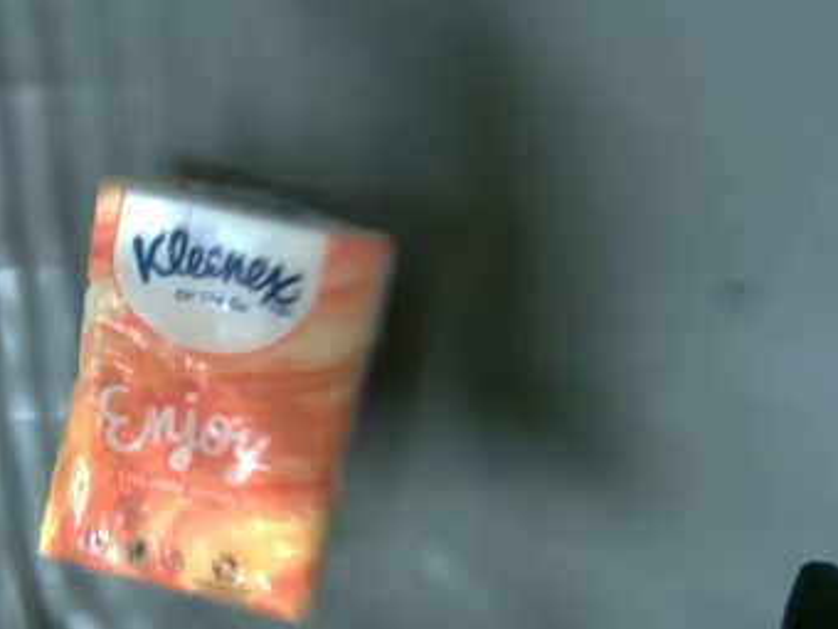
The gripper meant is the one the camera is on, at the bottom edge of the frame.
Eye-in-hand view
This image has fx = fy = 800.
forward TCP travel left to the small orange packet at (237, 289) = 4.9cm
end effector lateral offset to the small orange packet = left by 1.8cm
